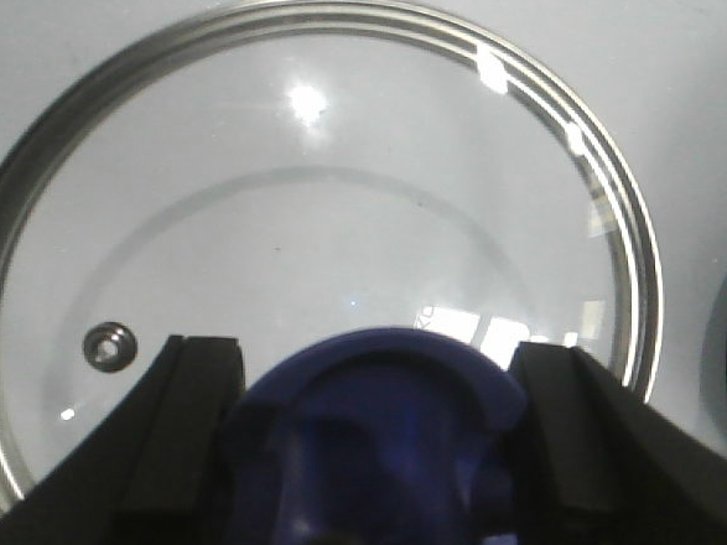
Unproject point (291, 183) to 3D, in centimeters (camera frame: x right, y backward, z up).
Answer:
(-2.3, -19.8, 2.9)

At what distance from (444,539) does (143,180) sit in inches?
5.63

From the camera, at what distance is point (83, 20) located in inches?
7.04

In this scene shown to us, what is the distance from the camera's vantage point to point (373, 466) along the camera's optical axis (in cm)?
9.4

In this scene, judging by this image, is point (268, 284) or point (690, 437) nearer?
point (690, 437)

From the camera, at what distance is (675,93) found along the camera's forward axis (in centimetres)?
21.3

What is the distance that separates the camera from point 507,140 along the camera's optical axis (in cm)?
20.7

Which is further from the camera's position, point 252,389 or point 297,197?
point 297,197

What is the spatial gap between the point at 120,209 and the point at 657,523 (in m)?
0.17

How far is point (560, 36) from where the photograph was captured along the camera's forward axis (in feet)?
0.66

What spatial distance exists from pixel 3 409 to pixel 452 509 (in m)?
0.15

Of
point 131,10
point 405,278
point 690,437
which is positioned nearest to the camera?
point 690,437

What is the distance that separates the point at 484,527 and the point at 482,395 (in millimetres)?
21

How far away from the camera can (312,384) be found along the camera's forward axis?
9.3 cm

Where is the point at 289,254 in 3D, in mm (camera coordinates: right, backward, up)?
(-25, -202, 6)

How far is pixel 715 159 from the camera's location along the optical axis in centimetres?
22.1

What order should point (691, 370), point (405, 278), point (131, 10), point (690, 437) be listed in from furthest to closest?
point (691, 370) → point (405, 278) → point (131, 10) → point (690, 437)

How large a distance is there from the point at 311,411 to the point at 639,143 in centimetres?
17.4

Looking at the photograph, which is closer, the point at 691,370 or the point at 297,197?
the point at 297,197

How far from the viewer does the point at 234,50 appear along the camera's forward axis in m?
0.19

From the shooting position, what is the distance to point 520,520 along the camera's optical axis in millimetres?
95

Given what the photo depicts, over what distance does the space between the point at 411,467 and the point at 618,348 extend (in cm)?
14.7

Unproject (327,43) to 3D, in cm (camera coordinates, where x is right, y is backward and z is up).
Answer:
(-1.1, -19.0, 7.2)
